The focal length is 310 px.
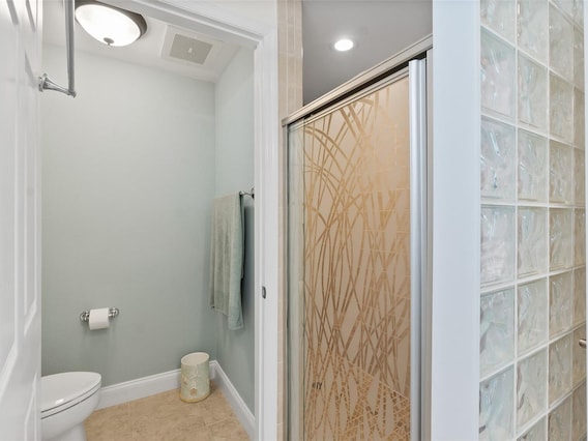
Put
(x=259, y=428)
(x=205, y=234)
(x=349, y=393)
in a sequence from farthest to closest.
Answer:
(x=205, y=234) > (x=259, y=428) > (x=349, y=393)

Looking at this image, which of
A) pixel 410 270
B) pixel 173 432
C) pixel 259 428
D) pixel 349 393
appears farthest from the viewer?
pixel 173 432

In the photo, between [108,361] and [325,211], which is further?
[108,361]

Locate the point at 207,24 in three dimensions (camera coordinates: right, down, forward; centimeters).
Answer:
(-36, -83, 131)

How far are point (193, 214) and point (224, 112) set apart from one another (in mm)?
797

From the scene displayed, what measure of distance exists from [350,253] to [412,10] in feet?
4.65

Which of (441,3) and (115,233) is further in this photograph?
(115,233)

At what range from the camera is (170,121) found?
2301 mm

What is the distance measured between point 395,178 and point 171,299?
78.3 inches

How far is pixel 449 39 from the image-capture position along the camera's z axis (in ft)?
2.18

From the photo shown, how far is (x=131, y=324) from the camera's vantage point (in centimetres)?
218

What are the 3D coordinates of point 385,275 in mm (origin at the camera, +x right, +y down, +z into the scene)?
(275, 166, 927)

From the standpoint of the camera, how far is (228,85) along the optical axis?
217cm

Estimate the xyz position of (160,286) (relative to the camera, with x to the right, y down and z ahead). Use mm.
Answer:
(-971, 480, 2272)

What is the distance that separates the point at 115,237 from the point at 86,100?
92cm

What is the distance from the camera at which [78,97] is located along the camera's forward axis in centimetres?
202

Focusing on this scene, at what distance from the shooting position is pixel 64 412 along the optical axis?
1470 millimetres

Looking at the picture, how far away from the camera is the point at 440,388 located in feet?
2.24

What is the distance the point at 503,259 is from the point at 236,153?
5.43 ft

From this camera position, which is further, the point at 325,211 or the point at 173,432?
the point at 173,432

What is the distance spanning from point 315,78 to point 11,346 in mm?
2337

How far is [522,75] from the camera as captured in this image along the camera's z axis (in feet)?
2.38

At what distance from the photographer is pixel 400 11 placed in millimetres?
1650
